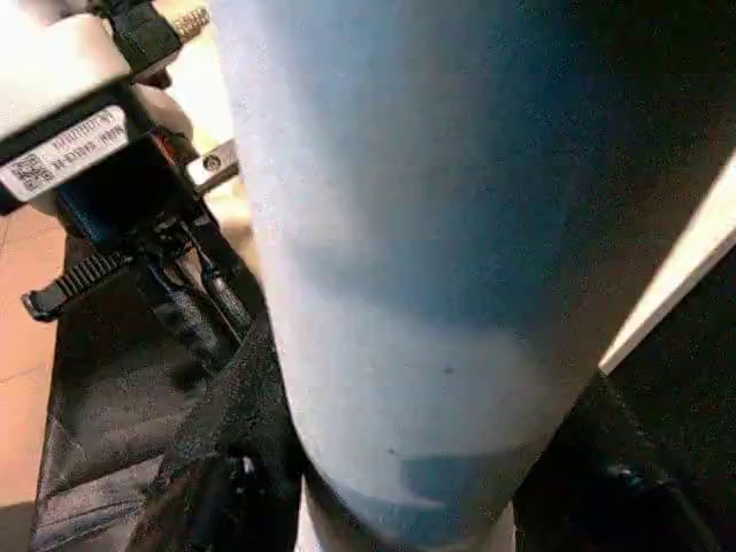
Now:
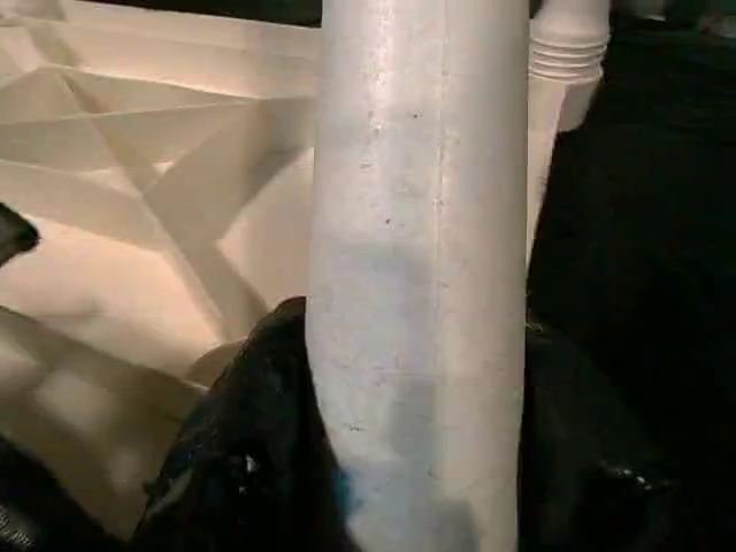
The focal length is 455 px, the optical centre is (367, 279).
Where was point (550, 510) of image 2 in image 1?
on the gripper
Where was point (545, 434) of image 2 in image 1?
on the gripper
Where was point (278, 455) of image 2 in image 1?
on the gripper
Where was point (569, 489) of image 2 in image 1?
on the gripper
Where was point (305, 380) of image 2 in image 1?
on the gripper
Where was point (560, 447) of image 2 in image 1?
on the gripper
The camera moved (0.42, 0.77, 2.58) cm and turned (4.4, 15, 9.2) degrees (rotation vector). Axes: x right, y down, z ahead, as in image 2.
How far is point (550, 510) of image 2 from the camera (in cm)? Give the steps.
Same point in image 1: it moves with the camera, so can't triangulate
Depth: about 6.6 cm
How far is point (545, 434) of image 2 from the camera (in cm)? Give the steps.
Same point in image 1: it moves with the camera, so can't triangulate
Depth: about 7.0 cm
